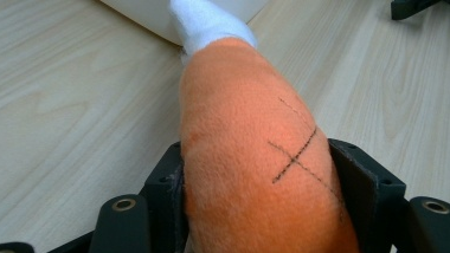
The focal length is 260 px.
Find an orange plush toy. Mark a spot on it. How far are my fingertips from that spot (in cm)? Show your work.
Where the fingertips would meet: at (261, 159), depth ~ 11.4 cm
Orange plush toy: at (272, 235), depth ~ 6.6 cm
Forward = object depth - fingertip depth = 6.6 - 11.4 = -4.8 cm
Right of the fingertips ~ -0.1 cm
Down from the fingertips ~ 1.7 cm
Total distance = sqrt(forward**2 + right**2 + down**2) = sqrt((-4.8)**2 + (-0.1)**2 + 1.7**2) = 5.1 cm
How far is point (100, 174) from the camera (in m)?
0.123
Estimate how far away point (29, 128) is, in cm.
12.5
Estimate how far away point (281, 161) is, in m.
0.072
